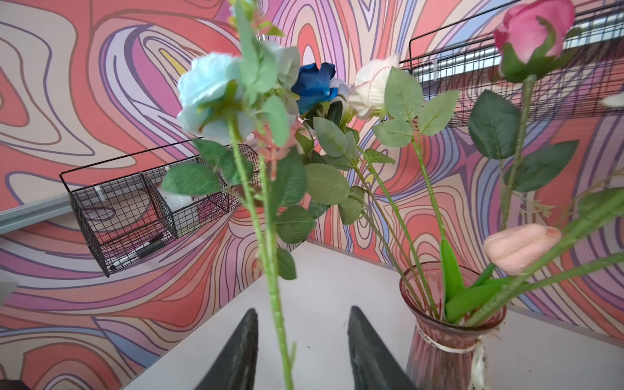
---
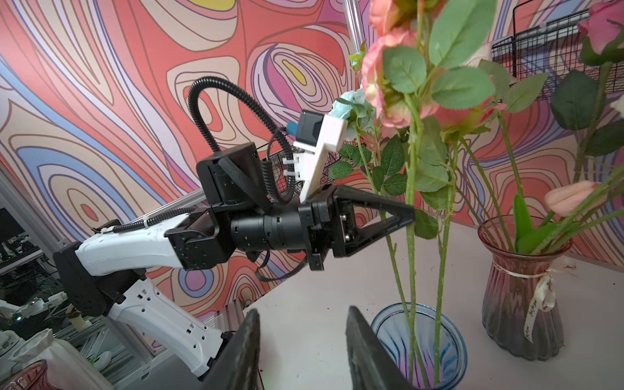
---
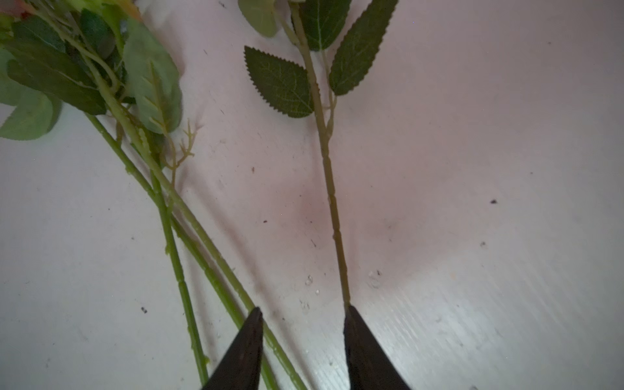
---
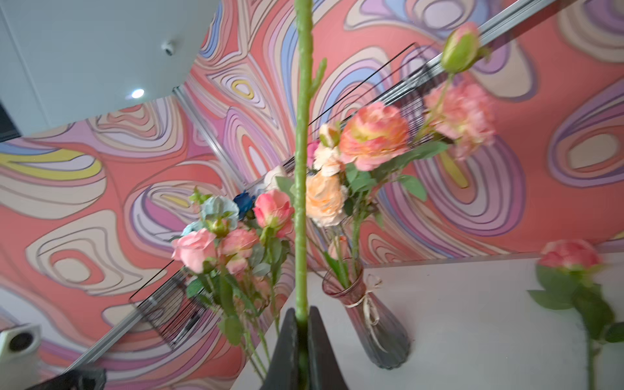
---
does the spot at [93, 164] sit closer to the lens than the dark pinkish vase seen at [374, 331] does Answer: no
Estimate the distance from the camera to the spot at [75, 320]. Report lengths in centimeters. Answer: 59.0 cm
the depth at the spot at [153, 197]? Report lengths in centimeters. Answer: 77.9 cm
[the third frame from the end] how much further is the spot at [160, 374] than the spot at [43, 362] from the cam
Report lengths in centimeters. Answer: 14.1 cm
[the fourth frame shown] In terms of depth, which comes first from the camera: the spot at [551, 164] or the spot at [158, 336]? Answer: the spot at [551, 164]
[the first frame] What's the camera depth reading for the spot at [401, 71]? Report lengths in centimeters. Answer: 25.8 cm
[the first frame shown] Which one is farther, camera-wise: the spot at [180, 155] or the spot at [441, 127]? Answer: the spot at [180, 155]
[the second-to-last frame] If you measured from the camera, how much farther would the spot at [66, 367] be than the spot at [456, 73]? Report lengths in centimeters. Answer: 5.7 cm
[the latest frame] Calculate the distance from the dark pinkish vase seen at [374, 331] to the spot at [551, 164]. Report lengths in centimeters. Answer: 45.9 cm
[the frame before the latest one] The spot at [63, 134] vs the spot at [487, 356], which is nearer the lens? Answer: the spot at [487, 356]
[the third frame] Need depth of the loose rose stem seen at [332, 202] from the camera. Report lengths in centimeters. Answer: 13.2 cm
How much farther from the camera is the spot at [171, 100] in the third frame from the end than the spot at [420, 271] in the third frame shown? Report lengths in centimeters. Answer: 47.0 cm
